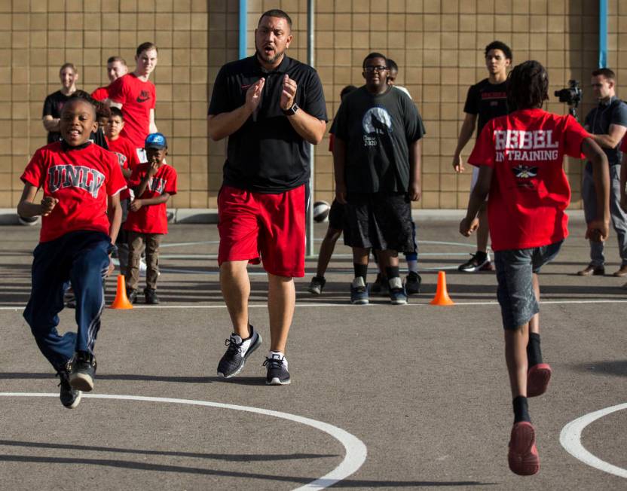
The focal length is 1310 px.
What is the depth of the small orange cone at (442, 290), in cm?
1106.2
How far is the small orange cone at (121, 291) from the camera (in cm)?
1084.4
